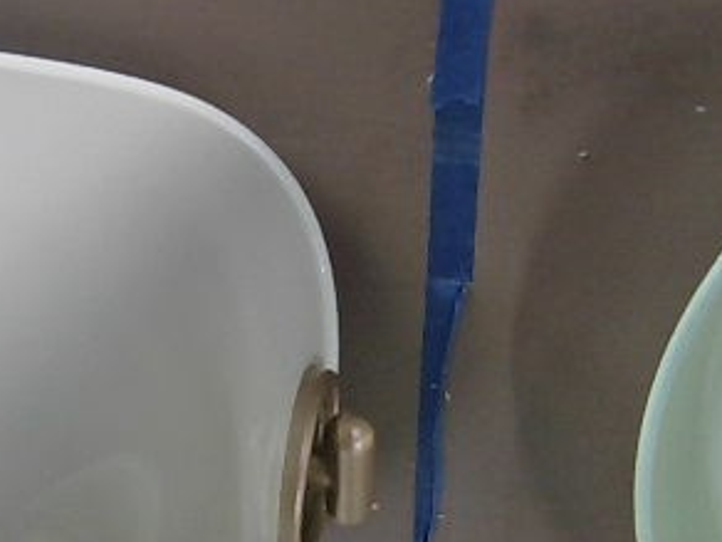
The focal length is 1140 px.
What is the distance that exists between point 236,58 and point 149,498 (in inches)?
4.52

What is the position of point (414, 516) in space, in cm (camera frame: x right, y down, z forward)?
(1.3, 5.9, 27.8)

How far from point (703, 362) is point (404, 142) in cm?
7.4

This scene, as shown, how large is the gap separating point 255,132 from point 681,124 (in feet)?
0.28

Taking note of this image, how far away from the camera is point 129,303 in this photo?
16.6 cm

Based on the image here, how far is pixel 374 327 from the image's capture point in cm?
26.0

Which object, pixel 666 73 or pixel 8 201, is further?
pixel 666 73

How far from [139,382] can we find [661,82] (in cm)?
12.4

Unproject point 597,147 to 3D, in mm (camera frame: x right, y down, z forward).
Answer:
(47, -25, 235)

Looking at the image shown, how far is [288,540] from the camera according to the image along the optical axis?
0.21 m

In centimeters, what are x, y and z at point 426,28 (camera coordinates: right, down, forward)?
(1.3, -4.9, 23.2)

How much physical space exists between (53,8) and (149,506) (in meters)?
0.13

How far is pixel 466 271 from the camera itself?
251 millimetres

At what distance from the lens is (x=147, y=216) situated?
18.3 cm

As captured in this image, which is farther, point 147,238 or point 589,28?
point 589,28

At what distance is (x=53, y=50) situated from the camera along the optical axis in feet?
0.81

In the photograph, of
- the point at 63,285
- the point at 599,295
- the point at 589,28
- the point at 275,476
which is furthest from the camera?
the point at 599,295

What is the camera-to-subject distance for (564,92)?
23.2 cm

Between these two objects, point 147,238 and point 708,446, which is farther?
point 708,446

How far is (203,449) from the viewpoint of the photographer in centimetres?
17.4

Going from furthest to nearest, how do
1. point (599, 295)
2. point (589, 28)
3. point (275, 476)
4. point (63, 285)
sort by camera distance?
point (599, 295) > point (589, 28) > point (275, 476) > point (63, 285)

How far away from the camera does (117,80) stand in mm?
236
